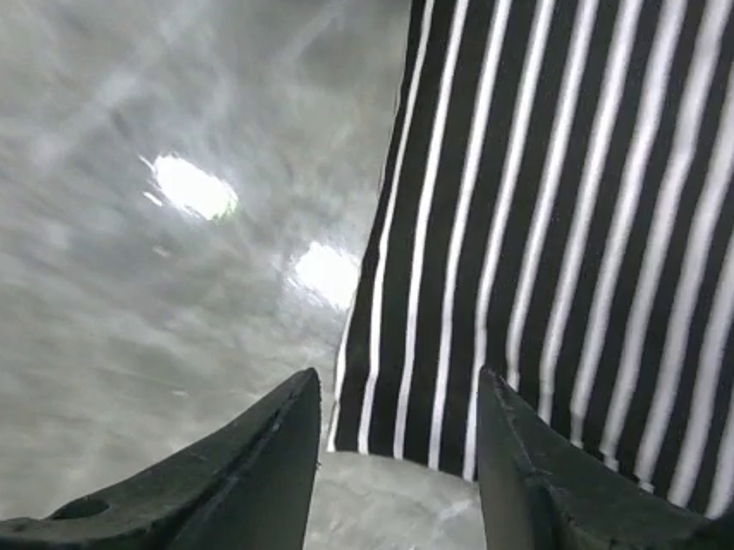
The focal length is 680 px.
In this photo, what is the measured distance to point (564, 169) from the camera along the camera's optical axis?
0.583ft

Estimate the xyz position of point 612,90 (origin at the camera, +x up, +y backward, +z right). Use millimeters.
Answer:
(48, -172, 64)

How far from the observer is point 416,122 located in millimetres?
189

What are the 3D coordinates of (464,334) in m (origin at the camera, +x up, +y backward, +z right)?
(-0.017, -0.190, 0.028)

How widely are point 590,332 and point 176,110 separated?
13.6 cm

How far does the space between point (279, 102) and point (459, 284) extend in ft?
0.241

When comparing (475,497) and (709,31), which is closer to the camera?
(709,31)

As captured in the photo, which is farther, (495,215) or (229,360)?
(229,360)

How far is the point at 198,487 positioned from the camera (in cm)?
8.4

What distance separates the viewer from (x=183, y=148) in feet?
0.677

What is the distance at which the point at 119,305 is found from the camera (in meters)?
0.218

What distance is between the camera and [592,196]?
6.95 inches

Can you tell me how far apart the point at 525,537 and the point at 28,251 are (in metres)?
0.197

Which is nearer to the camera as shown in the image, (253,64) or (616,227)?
(616,227)

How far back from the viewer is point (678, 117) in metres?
0.171

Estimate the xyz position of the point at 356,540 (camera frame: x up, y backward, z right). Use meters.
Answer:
(-0.084, -0.210, -0.003)

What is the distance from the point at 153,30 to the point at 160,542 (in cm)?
17.5

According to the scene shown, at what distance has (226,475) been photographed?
0.291 ft

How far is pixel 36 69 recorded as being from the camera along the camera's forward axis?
214 mm

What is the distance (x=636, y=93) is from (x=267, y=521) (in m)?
0.139

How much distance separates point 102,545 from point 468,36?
15.9cm
